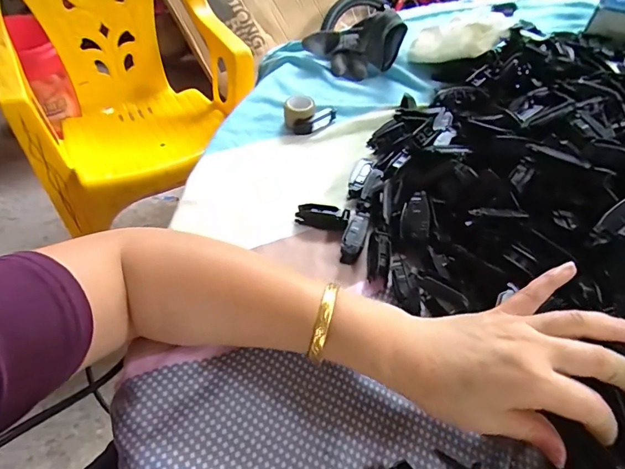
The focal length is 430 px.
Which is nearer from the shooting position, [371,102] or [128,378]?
[128,378]

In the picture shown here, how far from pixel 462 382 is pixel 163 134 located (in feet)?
4.15

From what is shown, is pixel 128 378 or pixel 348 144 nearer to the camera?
pixel 128 378

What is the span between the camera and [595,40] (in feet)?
2.12

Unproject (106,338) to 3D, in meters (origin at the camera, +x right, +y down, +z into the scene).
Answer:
(-0.142, 0.072, 0.295)

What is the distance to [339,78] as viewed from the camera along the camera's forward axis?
566 millimetres

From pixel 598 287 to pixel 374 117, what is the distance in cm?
29.7

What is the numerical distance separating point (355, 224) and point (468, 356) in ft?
0.53

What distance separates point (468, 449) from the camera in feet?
0.90

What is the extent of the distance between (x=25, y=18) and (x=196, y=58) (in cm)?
79.5

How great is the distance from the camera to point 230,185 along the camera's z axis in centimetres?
44.2

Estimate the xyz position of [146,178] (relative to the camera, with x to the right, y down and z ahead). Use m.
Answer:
(-0.392, -0.133, 1.011)

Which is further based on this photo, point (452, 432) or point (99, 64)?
point (99, 64)

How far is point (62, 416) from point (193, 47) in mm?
1651

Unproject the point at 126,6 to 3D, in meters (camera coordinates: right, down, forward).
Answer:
(-0.537, -0.659, 1.236)

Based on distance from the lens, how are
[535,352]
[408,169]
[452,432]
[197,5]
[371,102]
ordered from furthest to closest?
1. [197,5]
2. [371,102]
3. [408,169]
4. [452,432]
5. [535,352]

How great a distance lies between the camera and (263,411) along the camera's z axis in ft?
0.94

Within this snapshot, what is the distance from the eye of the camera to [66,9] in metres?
1.29

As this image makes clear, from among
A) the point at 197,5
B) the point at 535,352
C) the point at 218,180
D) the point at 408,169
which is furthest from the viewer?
the point at 197,5

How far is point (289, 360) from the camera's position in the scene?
30.9cm

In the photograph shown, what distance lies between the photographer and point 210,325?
28.8 centimetres

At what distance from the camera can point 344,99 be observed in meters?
0.54

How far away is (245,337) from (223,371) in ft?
0.11
